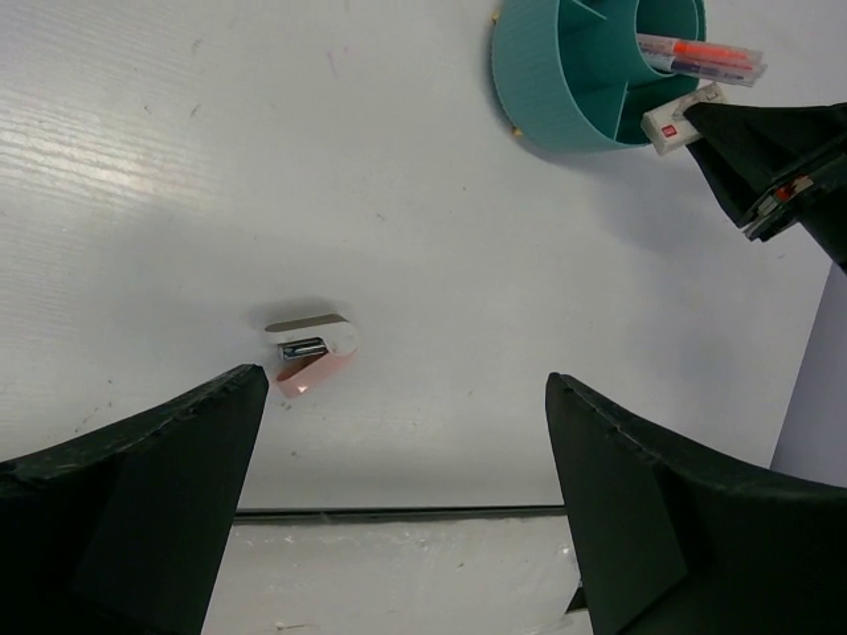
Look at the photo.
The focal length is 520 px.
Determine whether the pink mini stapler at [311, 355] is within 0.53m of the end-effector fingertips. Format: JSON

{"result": true}

